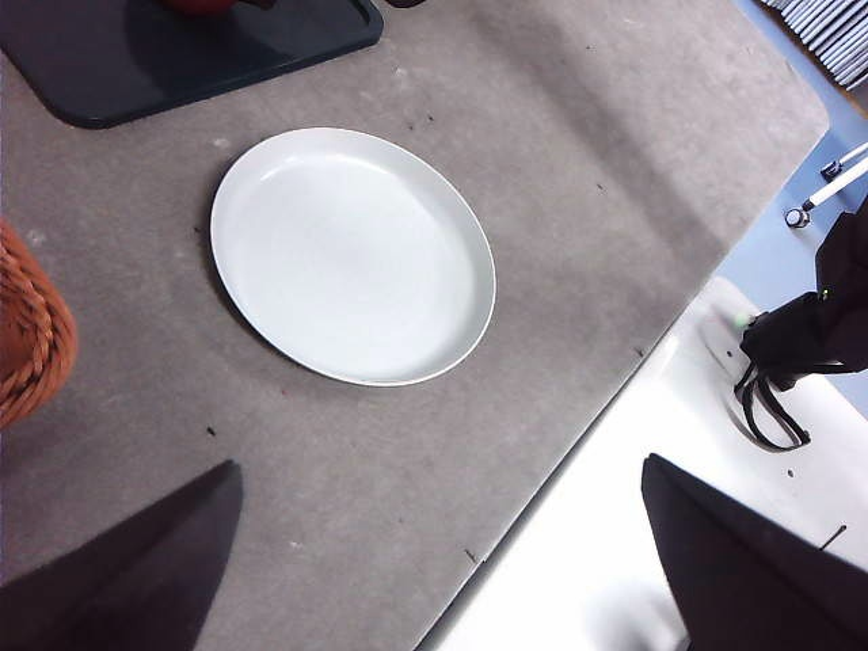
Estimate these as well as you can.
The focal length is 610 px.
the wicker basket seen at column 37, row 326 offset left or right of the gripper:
16 centimetres left
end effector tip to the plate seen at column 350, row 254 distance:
30 centimetres
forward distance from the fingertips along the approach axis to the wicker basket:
13 centimetres
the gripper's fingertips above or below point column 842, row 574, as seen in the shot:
above
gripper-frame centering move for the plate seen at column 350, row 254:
6 centimetres left; 3 centimetres down
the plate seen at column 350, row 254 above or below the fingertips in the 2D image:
above
